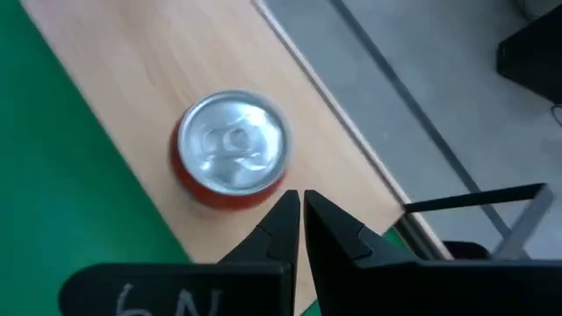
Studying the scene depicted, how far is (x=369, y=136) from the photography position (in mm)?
1386

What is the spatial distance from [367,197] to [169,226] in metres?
0.191

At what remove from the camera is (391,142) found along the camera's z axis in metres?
1.417

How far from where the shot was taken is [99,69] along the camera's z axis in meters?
0.249

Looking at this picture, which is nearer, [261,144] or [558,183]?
[261,144]

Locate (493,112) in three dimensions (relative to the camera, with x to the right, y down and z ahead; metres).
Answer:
(1.297, -0.272, 1.706)

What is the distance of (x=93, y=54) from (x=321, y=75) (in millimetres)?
1258

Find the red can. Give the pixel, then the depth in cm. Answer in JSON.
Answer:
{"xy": [234, 151], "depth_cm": 13.7}

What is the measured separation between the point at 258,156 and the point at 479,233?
1.678 meters

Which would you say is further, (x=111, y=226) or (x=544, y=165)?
(x=544, y=165)

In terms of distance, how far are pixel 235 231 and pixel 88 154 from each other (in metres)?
0.159

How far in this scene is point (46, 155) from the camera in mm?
258

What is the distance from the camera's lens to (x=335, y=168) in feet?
0.955

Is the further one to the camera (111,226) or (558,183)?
(558,183)

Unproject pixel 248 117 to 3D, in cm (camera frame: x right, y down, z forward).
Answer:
(-1.5, -2.0, 14.4)

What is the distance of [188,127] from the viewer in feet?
0.437

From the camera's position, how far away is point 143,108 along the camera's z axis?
252 millimetres

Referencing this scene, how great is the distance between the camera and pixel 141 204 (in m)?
0.270
